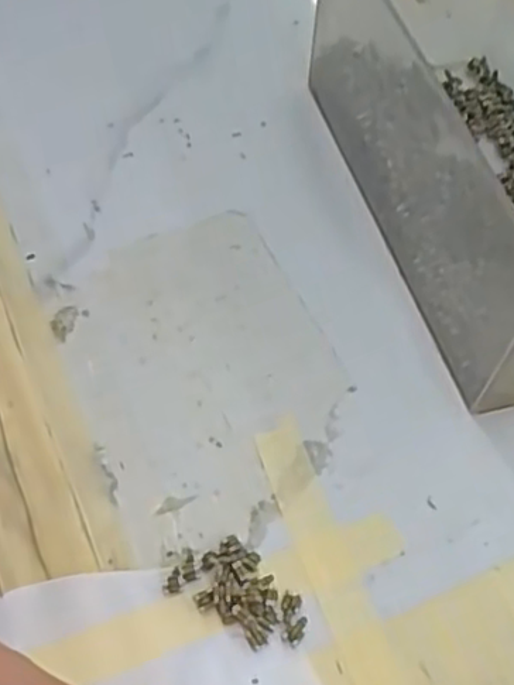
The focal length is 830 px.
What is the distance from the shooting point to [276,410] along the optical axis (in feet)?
0.900

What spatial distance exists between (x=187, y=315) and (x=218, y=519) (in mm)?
78

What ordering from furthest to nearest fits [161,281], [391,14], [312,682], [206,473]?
1. [391,14]
2. [161,281]
3. [206,473]
4. [312,682]

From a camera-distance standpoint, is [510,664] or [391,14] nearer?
[510,664]

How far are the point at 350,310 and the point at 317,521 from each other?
8.3cm

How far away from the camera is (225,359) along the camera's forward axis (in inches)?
11.26

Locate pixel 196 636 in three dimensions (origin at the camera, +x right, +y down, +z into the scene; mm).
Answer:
(-17, 84, 226)

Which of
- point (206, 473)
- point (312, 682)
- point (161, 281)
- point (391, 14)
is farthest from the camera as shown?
point (391, 14)

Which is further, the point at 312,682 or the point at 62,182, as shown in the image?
the point at 62,182

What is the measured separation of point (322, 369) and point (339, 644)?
0.311 ft

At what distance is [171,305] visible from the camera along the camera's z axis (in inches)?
11.64

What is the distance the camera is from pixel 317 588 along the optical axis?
23.7 centimetres

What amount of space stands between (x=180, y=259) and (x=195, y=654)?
0.480 ft

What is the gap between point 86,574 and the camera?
232 mm

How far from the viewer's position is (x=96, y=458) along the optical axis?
0.844 ft

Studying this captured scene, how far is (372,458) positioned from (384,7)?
19.1cm

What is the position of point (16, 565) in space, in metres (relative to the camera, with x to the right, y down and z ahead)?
(-0.069, 0.064, 0.230)

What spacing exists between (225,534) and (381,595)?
5.0 cm

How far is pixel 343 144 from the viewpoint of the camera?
0.332 metres

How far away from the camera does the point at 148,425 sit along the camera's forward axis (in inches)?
10.49

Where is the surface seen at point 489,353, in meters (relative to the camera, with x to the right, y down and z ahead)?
(0.077, 0.005, 0.279)

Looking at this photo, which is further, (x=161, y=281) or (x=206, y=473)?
(x=161, y=281)

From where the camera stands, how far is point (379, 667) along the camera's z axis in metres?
0.226
